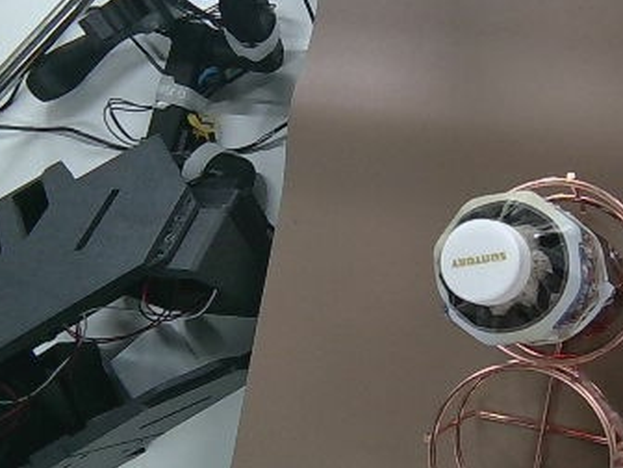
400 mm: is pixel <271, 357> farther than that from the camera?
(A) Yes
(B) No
A

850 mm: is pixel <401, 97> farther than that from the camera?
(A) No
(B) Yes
A

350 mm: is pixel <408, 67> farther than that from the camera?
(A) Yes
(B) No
A

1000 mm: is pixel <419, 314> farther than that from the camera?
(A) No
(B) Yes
A

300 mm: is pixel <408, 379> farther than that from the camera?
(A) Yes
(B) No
A

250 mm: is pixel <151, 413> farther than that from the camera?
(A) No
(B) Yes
B

